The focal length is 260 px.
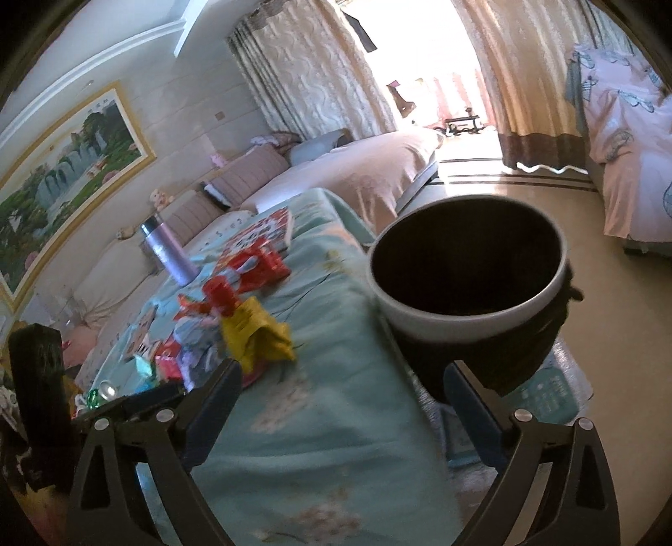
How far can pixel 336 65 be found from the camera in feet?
4.736

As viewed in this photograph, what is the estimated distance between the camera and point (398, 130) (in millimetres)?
1662

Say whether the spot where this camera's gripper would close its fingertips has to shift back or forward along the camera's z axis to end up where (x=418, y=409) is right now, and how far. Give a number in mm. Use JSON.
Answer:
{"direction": "forward", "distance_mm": 33}

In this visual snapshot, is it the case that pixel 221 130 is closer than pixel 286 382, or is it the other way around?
pixel 286 382

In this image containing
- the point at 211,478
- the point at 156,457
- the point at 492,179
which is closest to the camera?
the point at 156,457

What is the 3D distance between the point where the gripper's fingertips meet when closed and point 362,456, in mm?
73

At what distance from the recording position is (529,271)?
0.730 feet

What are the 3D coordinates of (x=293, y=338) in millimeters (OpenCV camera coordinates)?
(-47, 51, 257)

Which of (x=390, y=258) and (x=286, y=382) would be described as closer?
(x=286, y=382)

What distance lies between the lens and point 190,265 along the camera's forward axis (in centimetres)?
54.7

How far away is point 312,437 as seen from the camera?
16.4 cm

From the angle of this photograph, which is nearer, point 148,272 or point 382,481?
point 382,481

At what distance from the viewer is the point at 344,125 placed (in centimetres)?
187.7

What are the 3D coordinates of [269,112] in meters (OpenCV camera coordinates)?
(-0.722, -1.798, 2.147)

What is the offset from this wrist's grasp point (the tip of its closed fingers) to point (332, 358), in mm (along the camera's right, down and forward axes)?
(-8, 23, 86)

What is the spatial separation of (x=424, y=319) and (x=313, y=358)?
10.6 centimetres

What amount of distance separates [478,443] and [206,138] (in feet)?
8.815

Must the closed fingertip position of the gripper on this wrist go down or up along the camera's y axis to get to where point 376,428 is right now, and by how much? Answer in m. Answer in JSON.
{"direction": "down", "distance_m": 0.056}

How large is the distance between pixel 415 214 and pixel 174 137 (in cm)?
245.1

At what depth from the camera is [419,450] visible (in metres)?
0.134

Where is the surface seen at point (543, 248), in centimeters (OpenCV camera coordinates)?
(19.4, -3.8, 19.0)

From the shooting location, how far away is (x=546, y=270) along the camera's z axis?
18.7cm

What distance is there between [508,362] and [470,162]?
6.423 feet

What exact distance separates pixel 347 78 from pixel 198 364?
211.0cm

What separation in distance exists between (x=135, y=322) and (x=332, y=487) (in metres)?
0.692

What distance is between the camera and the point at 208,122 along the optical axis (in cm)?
186.9

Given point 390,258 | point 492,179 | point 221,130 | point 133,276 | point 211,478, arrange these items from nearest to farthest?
point 211,478
point 390,258
point 492,179
point 133,276
point 221,130
